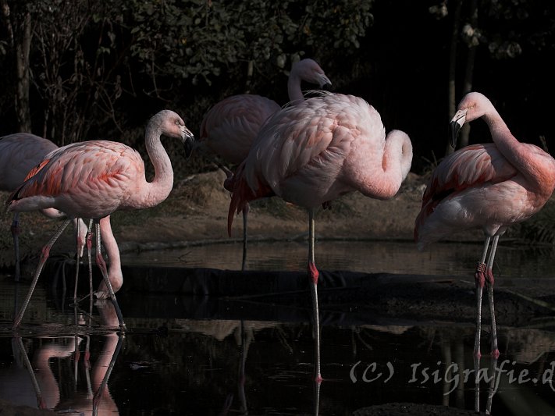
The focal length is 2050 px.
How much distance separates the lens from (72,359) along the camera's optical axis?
9.69 m

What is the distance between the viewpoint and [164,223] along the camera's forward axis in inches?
777

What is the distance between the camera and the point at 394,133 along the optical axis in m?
11.5

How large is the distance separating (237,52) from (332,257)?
721 centimetres

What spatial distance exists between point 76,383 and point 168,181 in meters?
4.33

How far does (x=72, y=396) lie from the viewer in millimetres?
8241

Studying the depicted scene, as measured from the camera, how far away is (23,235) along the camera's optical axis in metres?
17.2

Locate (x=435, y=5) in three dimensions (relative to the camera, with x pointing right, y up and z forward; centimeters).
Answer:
(187, 240, 2432)

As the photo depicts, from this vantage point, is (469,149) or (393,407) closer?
(393,407)

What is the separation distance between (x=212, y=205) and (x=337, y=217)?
1.34 meters

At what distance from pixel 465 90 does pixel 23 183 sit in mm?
12152

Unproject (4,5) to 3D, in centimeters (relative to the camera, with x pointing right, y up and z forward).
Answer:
(-304, 225, 2282)

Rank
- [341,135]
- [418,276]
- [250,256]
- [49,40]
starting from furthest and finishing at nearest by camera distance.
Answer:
[49,40] → [250,256] → [418,276] → [341,135]

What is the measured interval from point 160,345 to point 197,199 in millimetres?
11647

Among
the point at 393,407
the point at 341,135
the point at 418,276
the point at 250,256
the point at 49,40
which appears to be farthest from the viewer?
the point at 49,40

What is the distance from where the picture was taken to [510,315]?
490 inches

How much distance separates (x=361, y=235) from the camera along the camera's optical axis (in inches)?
815

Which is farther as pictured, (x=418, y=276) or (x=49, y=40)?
(x=49, y=40)

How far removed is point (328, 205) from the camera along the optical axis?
43.6 feet

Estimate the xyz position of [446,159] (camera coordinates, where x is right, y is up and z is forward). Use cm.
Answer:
(96, 28, 1167)

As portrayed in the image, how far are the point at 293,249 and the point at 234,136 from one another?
6.53 feet

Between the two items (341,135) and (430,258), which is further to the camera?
(430,258)

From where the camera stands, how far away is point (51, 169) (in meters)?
12.2
